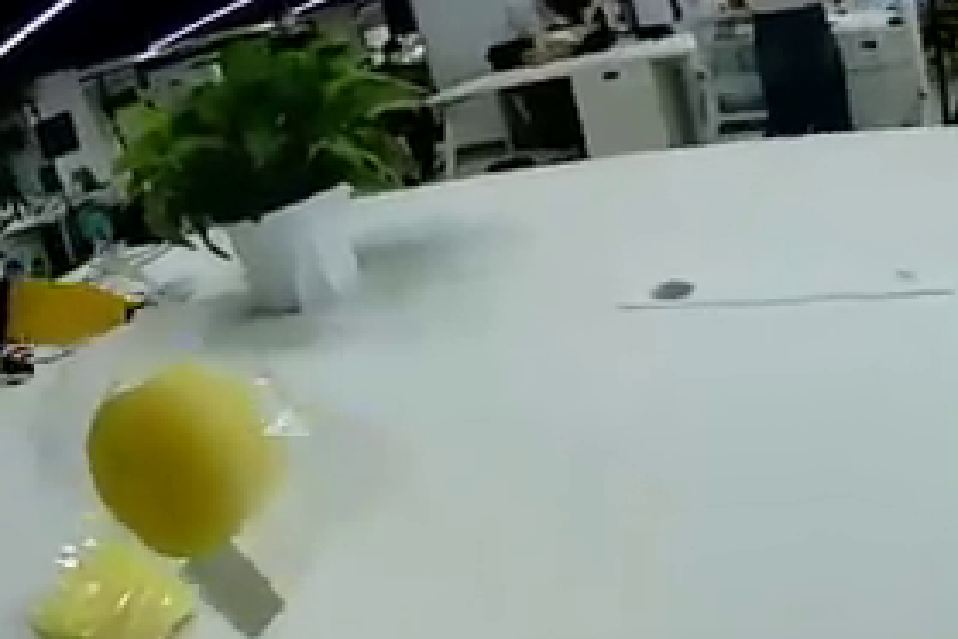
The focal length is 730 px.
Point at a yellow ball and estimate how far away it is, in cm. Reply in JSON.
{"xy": [187, 465], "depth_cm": 25.0}
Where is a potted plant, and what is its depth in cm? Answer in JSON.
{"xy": [262, 156], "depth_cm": 69.6}
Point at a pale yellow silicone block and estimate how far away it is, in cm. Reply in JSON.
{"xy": [118, 602], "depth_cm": 36.4}
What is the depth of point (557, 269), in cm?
75.2
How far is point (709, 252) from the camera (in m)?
0.68
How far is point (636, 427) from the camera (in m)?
0.45
